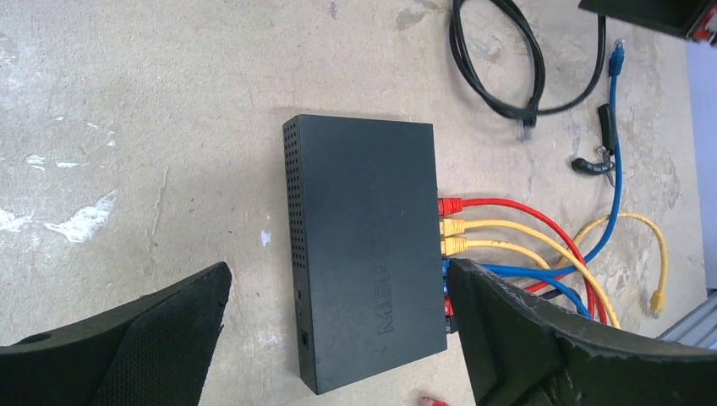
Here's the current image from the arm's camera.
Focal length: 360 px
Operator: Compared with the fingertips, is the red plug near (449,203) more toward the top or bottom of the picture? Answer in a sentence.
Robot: The red plug near (449,203) is nearer the top of the picture than the fingertips.
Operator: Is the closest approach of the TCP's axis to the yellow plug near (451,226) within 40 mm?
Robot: nope
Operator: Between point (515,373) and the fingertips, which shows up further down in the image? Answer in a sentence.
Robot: In the image, point (515,373) appears further down.
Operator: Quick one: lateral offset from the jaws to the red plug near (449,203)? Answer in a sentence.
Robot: It comes to 71 mm to the right.
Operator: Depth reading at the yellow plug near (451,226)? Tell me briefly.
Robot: Approximately 268 mm.
